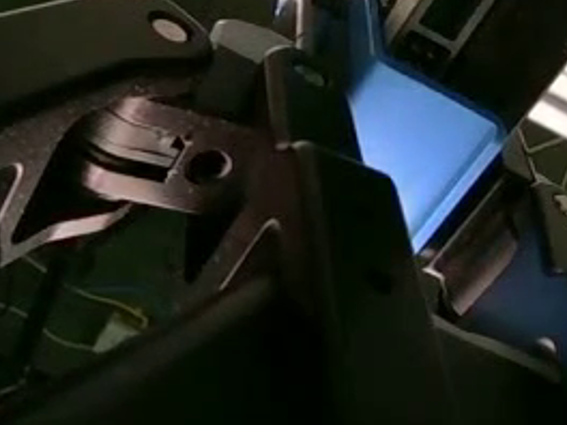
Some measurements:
If you stretched a string from the spot at pixel <368, 209> straight to the spot at pixel <190, 365>, how long would it be, in m? -> 0.028
Let me know the depth of the spot at pixel <325, 116>. Measure in m. -> 0.110
What is the direct line distance between the spot at pixel <529, 69> and the spot at pixel <293, 162>, in m? -> 0.045
Can you tell how far the spot at pixel <61, 342> is from the camera, in m? -> 1.779
Estimate depth: the spot at pixel <525, 389>. Measure in m. -> 0.093
Can you tell how far the spot at pixel <190, 365> is from the camera, in m? -> 0.075
